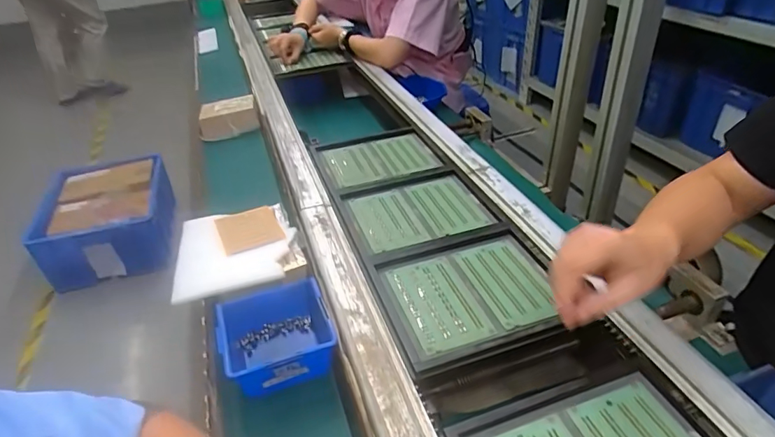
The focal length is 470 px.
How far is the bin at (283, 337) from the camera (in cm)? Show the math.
Opposite edges: (220, 356), (331, 322)
True size: about 13.9 cm
Size in the image = sqrt((331 - 220)^2 + (356 - 322)^2) = 116 px
Distance = focal length * true size / size in the image = 470 * 13.9 / 116 = 56.3 cm
